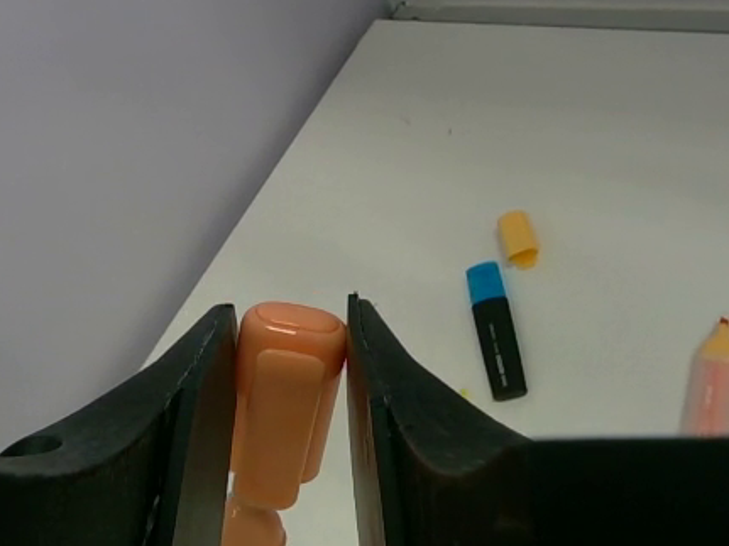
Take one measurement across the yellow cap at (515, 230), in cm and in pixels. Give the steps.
Physical span ≈ 4.4 cm
Endpoints: (510, 211), (526, 267)
Apparent span = √((526 − 510)² + (267 − 211)²) = 58 px
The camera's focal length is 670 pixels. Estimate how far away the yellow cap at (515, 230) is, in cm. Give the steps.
Distance from the camera = focal length × physical span ÷ apparent span = 670 × 4.4 ÷ 58 = 50.8 cm
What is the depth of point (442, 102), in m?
0.646
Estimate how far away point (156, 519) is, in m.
0.068
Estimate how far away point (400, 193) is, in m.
0.609
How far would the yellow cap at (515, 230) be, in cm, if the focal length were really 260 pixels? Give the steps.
Distance from the camera = focal length × physical span ÷ apparent span = 260 × 4.4 ÷ 58 = 19.7 cm
